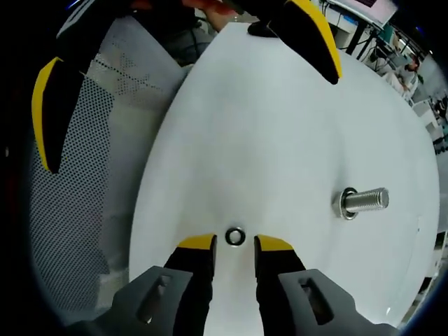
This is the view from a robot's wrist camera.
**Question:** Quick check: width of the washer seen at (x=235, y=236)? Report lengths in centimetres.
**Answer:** Approximately 1.9 centimetres

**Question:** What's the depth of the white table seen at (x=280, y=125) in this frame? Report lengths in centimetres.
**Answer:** Approximately 15.7 centimetres

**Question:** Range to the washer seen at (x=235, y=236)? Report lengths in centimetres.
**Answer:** Approximately 12.9 centimetres

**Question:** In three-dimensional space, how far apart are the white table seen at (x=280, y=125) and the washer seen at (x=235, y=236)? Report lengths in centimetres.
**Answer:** Approximately 12.7 centimetres

